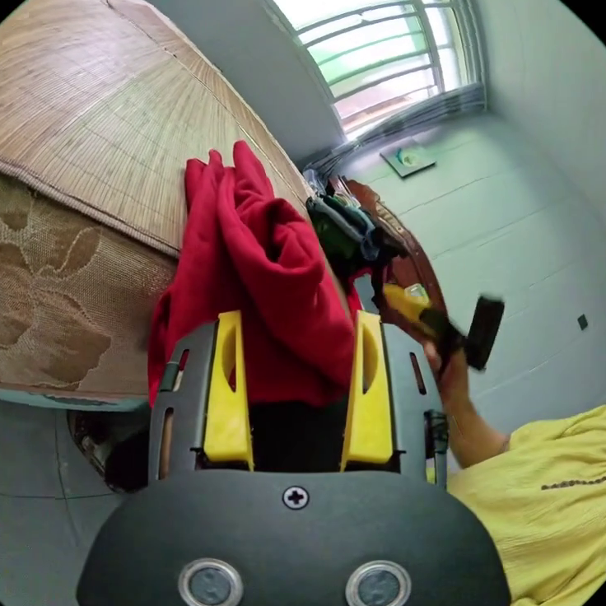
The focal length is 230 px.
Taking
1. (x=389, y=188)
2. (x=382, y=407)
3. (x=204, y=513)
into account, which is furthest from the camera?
(x=389, y=188)

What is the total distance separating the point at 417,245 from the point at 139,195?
86.33 inches

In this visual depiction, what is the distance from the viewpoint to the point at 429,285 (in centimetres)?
180.4

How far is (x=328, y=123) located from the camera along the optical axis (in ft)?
7.210

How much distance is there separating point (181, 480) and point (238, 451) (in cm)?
1.9

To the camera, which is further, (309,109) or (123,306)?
(309,109)

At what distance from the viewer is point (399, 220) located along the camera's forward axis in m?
2.158

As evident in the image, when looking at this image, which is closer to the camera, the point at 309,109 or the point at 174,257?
the point at 174,257

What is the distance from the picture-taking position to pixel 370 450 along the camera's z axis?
0.194 feet

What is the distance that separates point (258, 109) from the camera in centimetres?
182.7

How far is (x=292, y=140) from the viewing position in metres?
2.257

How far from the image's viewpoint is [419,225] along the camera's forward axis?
6.891 ft

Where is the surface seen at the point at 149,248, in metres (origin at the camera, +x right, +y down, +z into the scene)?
(-0.144, -0.054, 0.189)

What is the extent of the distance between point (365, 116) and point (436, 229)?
173.7cm

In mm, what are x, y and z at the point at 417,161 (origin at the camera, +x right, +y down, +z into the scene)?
(1332, -1640, 2245)

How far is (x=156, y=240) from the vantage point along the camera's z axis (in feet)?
0.645

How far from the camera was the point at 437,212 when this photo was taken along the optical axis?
203.9cm

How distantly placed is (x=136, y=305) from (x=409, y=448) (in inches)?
8.79

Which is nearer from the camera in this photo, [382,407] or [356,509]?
[356,509]

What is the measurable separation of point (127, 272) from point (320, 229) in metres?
1.132

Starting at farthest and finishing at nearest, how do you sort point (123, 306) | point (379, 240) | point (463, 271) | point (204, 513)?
point (463, 271)
point (379, 240)
point (123, 306)
point (204, 513)

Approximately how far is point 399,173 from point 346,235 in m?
1.754

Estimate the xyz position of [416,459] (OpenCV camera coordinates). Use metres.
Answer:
(0.035, 0.047, 0.056)
